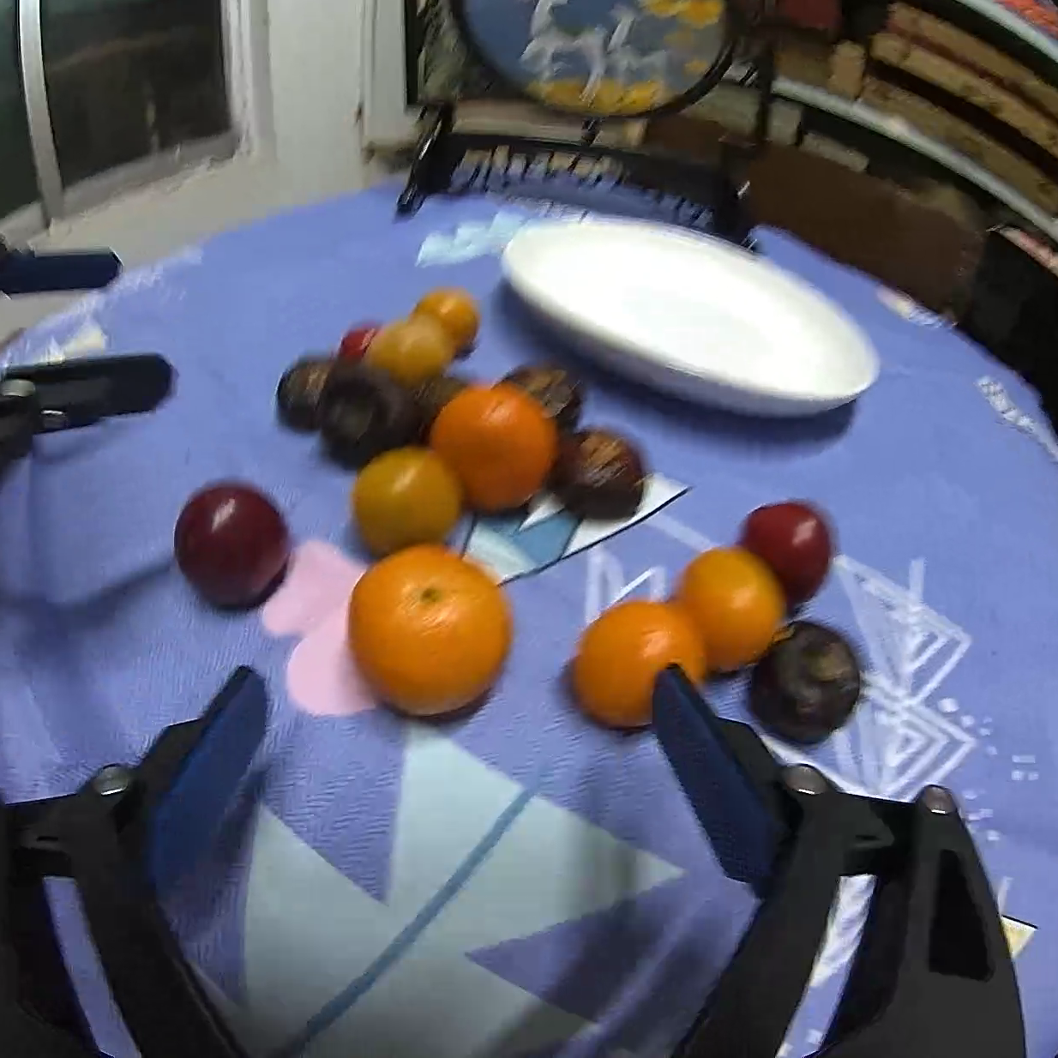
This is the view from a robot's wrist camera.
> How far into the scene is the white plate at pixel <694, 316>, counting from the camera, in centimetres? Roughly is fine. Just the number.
32
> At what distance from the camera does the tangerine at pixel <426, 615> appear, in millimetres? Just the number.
129
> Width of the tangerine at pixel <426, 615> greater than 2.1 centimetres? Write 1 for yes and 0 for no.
1
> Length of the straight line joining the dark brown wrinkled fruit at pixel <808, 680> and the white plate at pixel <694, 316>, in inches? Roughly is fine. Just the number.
11
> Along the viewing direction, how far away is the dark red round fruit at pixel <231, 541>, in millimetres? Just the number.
152
